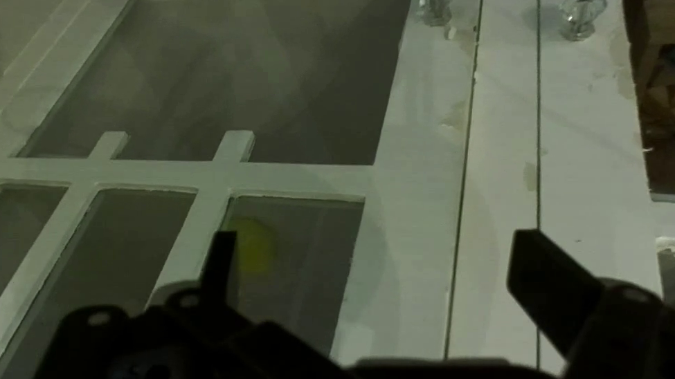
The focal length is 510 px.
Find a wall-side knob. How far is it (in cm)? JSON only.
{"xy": [585, 5], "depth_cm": 37.5}
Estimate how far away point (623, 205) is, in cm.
30.6
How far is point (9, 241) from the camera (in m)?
0.435
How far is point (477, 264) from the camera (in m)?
0.306
